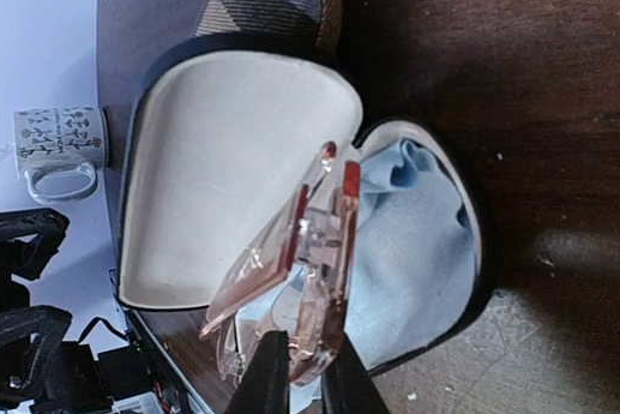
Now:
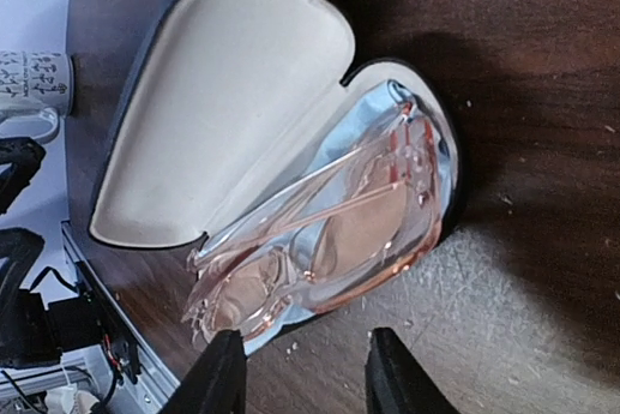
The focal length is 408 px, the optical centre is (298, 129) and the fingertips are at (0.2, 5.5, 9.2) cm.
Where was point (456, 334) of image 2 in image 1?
[499, 400]
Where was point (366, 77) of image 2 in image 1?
[379, 136]
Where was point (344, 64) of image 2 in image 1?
[354, 124]
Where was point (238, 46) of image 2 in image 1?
[233, 116]
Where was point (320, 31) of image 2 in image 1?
[324, 92]
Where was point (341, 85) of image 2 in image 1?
[353, 147]
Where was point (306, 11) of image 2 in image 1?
[303, 76]
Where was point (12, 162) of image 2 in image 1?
[37, 232]
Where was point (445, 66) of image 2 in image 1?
[470, 115]
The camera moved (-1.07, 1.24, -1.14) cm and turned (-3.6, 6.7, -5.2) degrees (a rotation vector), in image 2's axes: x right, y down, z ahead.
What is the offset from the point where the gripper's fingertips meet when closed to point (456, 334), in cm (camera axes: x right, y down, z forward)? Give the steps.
In image 1: (499, 400)
Lens distortion: too large to triangulate
Depth ≈ 11.7 cm
Right of the camera ≈ 5.3 cm
Down from the camera ≈ 6.8 cm
Offset = (right, down, depth) - fingertips = (5.3, 6.8, 11.7) - (0.2, 5.5, 9.2) = (5.1, 1.3, 2.5) cm
Between the fingers? no
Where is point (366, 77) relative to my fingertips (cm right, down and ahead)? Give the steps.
In image 1: (379, 136)
Lens distortion: small
Without the rotation = (379, 136) rotated by (3.6, -6.7, 5.2) degrees = (331, 116)
Disparity in y = 116 - 77 = 39 px
Pixels from centre = 116 - 129 = -13 px
Depth = (focal length · move down - pixels from centre · move ahead) / disparity = (408 · 1.24 - (-13) · (-1.14)) / 39 = (505.92 - 14.82) / 39 = 491.1 / 39 = 12.6 cm
Right of the camera = (x - centre x) · depth / focal length = (366 - 298) · 12.6 / 408 = 2.1 cm
Down from the camera = (y - centre y) · depth / focal length = (77 - 129) · 12.6 / 408 = -1.6 cm
Offset = (right, down, depth) - fingertips = (2.1, -1.6, 12.6) - (0.2, 5.5, 9.2) = (1.9, -7.1, 3.4) cm
Between the fingers? no
